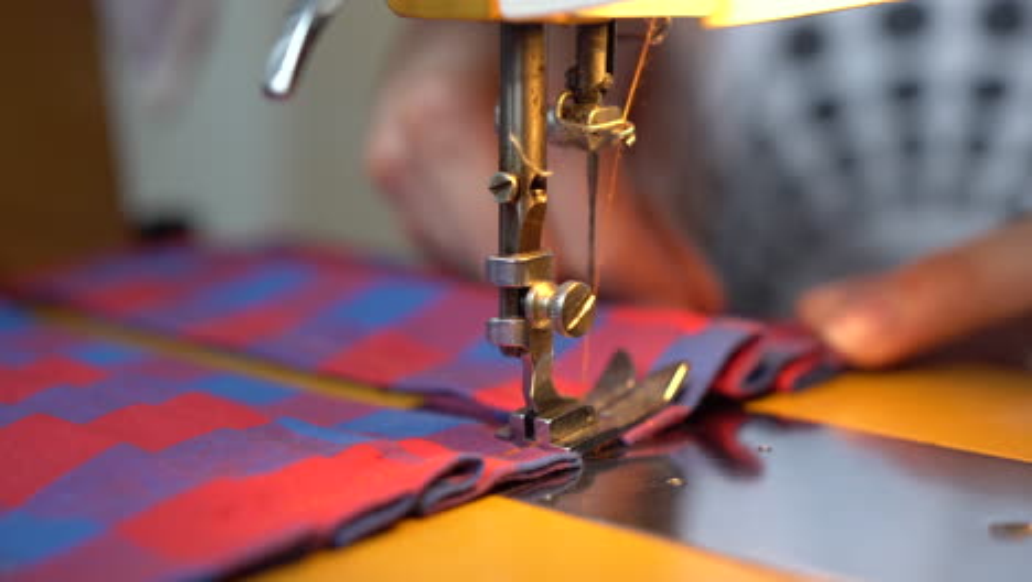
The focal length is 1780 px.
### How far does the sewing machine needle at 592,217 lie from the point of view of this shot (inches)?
The depth is 11.1 inches.

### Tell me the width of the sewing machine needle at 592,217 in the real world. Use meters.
Just about 0.001 meters.

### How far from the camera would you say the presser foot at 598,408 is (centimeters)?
The camera is 28.3 centimeters from the presser foot at 598,408.

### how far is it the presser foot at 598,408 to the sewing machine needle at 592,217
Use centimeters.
That's roughly 3.1 centimeters.

